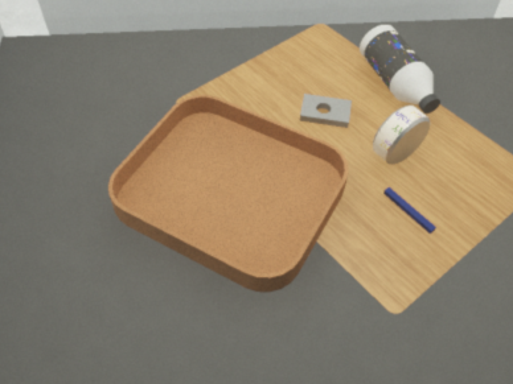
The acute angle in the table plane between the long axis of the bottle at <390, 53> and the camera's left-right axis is 68 degrees.
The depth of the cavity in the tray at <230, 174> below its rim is 34 mm.
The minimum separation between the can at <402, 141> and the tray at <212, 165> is 47 mm.
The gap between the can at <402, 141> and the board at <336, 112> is 63 mm.
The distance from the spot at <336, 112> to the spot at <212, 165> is 213 mm.
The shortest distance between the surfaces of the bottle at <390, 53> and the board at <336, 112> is 63 mm.
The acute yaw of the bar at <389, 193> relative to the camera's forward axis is 40 degrees.
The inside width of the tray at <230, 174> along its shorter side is 226 mm.
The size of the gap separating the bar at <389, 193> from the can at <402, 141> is 36 mm.
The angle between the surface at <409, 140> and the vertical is 1 degree.
